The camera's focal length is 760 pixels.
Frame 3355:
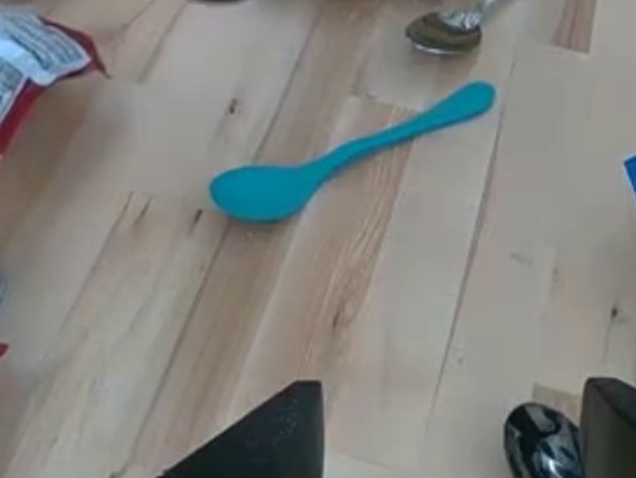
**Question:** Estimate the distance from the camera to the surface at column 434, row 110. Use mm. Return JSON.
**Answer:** {"estimate_mm": 429}

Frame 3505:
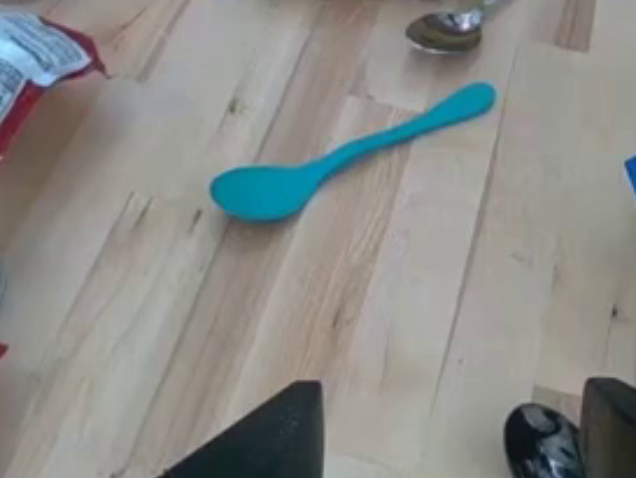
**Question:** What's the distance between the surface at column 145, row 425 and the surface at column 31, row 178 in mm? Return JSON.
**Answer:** {"estimate_mm": 151}

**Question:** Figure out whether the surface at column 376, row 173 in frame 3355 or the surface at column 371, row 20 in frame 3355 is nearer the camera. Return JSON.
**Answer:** {"estimate": "surface at column 376, row 173 in frame 3355"}

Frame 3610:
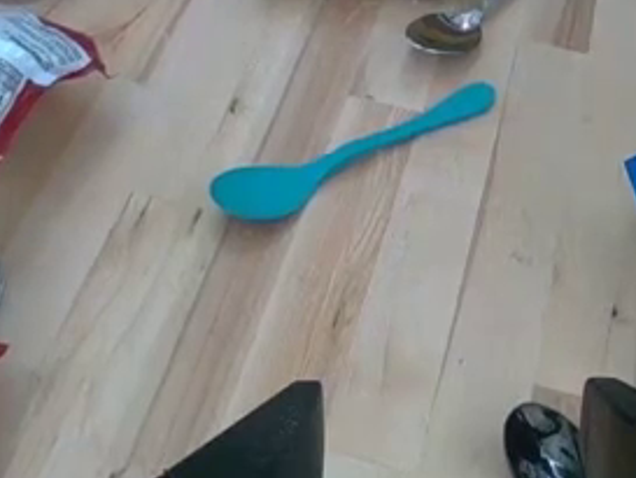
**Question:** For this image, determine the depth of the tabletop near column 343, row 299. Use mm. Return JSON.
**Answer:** {"estimate_mm": 368}

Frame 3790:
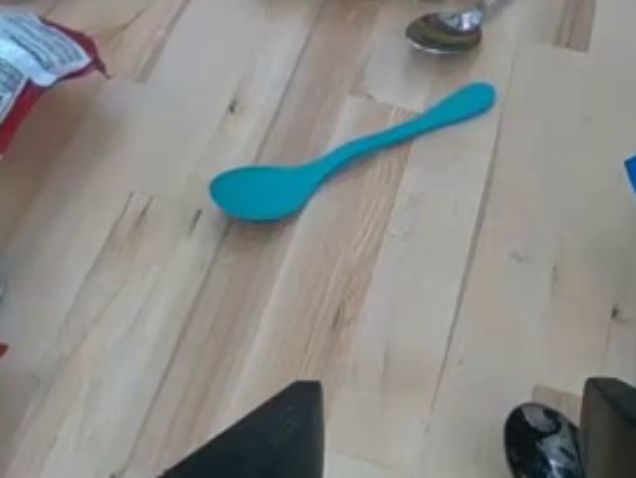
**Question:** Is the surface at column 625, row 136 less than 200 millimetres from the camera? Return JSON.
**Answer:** {"estimate": false}

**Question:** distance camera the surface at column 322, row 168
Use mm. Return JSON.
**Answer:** {"estimate_mm": 403}

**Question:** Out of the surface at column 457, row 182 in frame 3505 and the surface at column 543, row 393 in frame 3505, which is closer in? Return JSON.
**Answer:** {"estimate": "surface at column 543, row 393 in frame 3505"}

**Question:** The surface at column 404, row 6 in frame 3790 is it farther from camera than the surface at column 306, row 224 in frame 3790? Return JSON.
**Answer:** {"estimate": true}

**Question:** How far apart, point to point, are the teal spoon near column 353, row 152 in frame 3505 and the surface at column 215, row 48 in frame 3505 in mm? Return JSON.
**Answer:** {"estimate_mm": 115}

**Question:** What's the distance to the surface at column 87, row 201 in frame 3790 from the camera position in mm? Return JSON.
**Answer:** {"estimate_mm": 399}

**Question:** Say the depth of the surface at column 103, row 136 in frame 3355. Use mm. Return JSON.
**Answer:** {"estimate_mm": 422}

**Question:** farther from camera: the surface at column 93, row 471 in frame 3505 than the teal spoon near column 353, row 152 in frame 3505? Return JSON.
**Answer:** {"estimate": false}

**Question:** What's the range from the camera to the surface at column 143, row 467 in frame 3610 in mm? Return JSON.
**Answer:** {"estimate_mm": 324}

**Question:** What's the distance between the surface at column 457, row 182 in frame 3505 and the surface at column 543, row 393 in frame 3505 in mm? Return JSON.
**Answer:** {"estimate_mm": 124}

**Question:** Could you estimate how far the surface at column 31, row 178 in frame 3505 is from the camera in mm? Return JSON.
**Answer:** {"estimate_mm": 407}

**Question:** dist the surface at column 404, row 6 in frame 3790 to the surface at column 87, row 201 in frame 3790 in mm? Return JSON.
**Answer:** {"estimate_mm": 229}

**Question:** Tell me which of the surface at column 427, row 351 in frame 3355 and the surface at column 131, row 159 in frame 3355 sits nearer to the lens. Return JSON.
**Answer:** {"estimate": "surface at column 427, row 351 in frame 3355"}

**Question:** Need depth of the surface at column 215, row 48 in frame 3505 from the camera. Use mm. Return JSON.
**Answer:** {"estimate_mm": 460}

